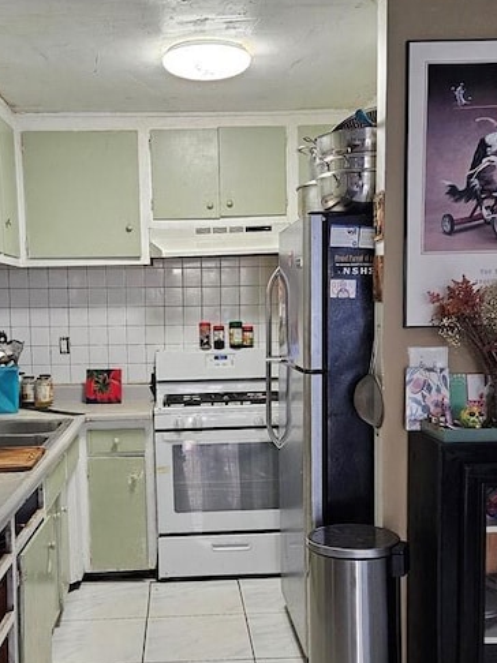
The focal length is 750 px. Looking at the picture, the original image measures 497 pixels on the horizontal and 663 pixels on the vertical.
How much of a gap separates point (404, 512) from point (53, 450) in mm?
1314

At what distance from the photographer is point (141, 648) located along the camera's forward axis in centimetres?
297

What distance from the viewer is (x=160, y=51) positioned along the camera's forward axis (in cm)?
298

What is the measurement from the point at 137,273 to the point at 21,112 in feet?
3.39

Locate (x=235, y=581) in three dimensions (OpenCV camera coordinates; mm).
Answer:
(-66, 1268, 3736)

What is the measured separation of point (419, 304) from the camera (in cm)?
252

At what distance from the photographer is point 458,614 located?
2.24 metres

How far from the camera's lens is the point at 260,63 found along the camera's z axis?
10.4 ft

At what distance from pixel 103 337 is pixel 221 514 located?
4.07 feet

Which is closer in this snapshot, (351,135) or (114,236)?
(351,135)

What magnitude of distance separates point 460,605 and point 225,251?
6.87 feet

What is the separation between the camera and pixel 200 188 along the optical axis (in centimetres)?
394

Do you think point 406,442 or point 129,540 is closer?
point 406,442

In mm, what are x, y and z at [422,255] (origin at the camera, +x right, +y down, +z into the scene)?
(562, -242, 2516)

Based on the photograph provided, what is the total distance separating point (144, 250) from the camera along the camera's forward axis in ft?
12.8

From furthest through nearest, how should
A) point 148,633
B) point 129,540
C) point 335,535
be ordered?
point 129,540 → point 148,633 → point 335,535

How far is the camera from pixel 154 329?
14.0ft

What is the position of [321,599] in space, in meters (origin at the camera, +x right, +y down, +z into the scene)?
(0.23, 0.85, 2.36)

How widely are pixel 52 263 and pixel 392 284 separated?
202 centimetres

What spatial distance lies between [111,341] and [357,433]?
197 cm

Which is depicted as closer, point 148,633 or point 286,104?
point 148,633

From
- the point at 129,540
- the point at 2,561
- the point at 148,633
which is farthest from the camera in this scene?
the point at 129,540

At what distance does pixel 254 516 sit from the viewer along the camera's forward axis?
373 cm
